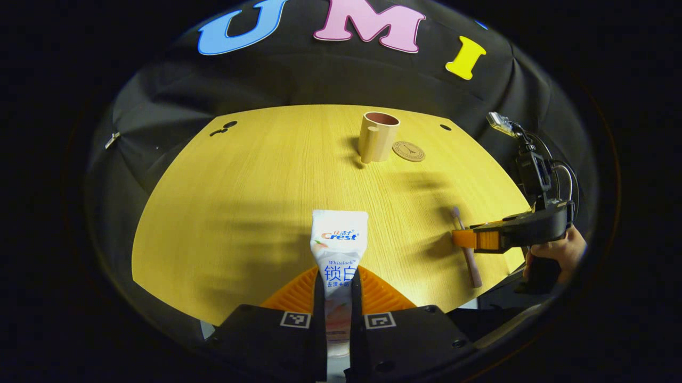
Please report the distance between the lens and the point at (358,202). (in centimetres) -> 29.5
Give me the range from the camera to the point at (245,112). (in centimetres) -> 52.6
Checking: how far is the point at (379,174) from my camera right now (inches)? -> 13.7
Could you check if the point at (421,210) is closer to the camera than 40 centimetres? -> yes
